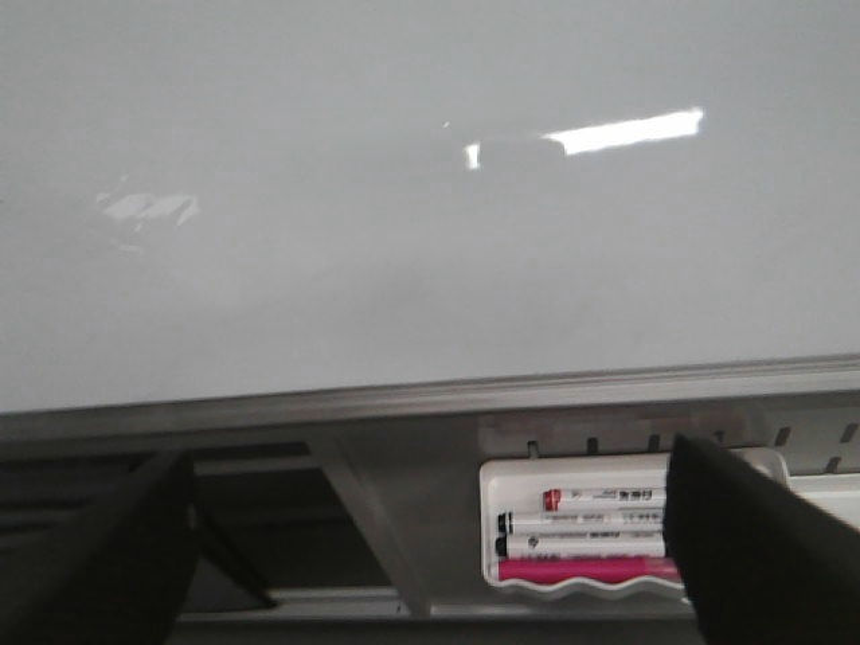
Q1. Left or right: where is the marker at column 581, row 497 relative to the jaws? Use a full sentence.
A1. With the gripper as reference, the marker at column 581, row 497 sits to the right.

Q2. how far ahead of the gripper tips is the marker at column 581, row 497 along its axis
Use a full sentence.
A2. Depth-wise, along the approach, the marker at column 581, row 497 lies in front of the fingers by 27.1 centimeters.

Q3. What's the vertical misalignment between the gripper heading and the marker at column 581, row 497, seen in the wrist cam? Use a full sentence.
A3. On the wrist cam picture, the marker at column 581, row 497 is away from where the fingers aim, vertically, by 20.4 centimeters down.

